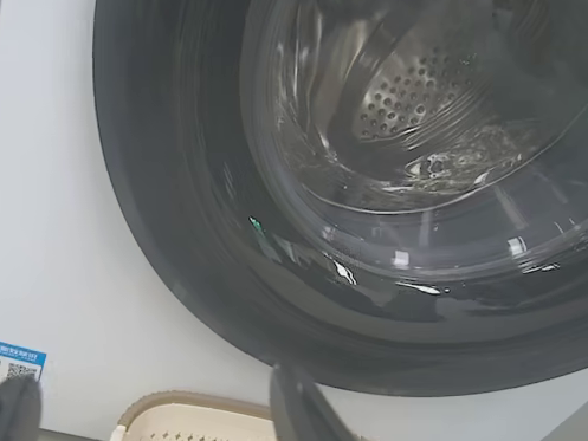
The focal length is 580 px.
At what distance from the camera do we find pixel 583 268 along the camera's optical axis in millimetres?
467

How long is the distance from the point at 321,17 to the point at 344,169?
0.119m

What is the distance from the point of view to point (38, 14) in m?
0.328

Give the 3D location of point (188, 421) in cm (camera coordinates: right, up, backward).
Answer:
(-9.2, -18.2, -50.9)

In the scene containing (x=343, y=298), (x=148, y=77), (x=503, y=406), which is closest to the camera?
(x=148, y=77)

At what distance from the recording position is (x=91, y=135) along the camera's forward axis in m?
0.369

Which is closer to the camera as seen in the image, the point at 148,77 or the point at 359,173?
the point at 148,77

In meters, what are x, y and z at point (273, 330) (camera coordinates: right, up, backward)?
(-0.015, -0.084, -0.442)

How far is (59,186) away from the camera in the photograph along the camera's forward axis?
0.384m

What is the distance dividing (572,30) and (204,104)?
0.255m

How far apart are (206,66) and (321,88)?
0.371 feet

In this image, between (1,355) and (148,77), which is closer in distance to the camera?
(148,77)

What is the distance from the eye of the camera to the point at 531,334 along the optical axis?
474 mm

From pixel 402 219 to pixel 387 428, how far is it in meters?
0.222

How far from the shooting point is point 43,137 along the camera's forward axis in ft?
1.193

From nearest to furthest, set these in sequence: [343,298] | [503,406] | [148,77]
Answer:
1. [148,77]
2. [343,298]
3. [503,406]

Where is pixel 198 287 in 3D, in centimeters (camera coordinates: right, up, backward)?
(-6.7, -4.9, -41.2)

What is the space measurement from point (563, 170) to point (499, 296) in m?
0.107

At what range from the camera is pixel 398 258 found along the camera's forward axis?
0.485m

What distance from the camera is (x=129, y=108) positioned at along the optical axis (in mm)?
331

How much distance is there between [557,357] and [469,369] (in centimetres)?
6.4

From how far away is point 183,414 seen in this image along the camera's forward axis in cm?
50.3

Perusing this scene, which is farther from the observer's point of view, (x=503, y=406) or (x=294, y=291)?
(x=503, y=406)
